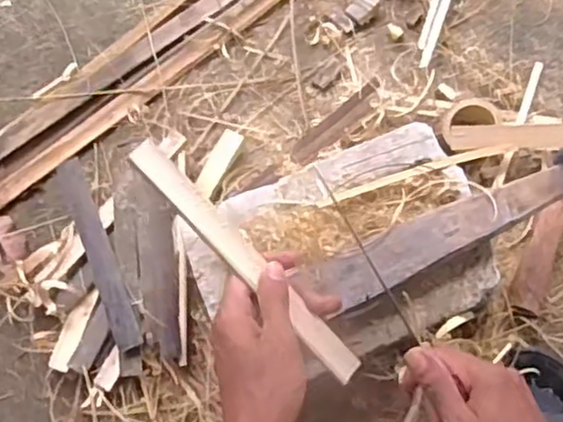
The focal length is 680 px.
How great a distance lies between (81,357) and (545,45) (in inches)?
25.24

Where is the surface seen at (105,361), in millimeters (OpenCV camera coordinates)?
(-186, 160, 735)

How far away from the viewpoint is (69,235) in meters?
0.780

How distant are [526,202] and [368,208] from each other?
0.496 ft

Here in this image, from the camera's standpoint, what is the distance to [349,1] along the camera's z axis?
838mm

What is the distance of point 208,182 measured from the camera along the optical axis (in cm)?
78.5

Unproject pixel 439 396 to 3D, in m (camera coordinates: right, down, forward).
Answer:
(0.113, 0.131, 0.475)

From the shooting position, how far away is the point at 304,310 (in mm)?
504

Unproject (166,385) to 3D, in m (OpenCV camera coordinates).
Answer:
(-0.121, 0.186, 0.733)

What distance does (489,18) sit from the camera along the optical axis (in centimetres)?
81.8

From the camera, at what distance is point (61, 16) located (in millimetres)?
871

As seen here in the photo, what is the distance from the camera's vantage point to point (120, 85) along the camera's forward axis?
32.51 inches

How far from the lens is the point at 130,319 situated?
72.4 cm

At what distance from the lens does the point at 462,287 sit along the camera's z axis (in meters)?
0.642
